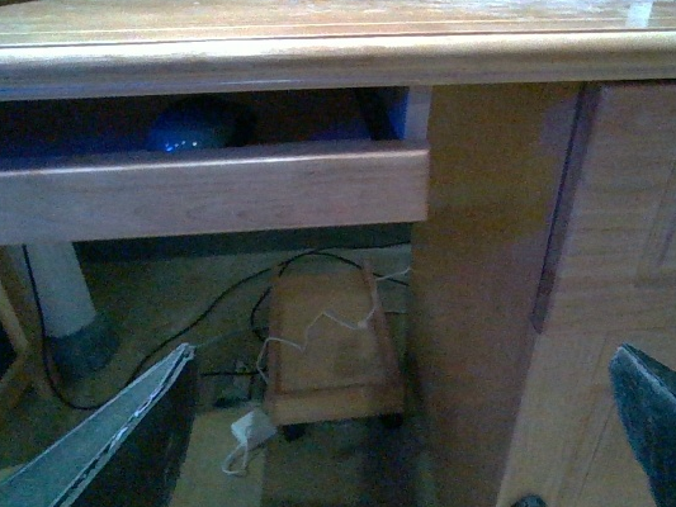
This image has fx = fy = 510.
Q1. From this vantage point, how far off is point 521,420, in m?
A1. Estimated at 0.463 m.

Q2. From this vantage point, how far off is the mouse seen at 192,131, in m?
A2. Estimated at 0.306 m.

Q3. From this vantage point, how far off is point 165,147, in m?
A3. Estimated at 0.305 m.

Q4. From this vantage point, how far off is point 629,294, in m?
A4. Estimated at 0.384 m.

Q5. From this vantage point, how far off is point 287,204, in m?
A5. Estimated at 0.315 m.

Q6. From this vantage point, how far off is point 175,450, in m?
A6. Estimated at 0.091 m.

